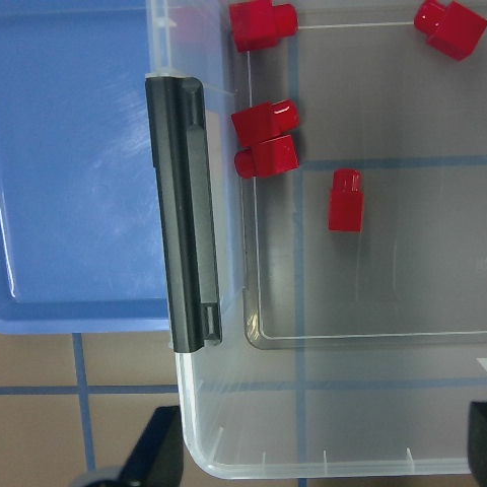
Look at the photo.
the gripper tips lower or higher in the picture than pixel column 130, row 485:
higher
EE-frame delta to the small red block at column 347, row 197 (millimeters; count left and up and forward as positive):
(-45, 72, 285)
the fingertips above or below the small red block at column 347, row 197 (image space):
below
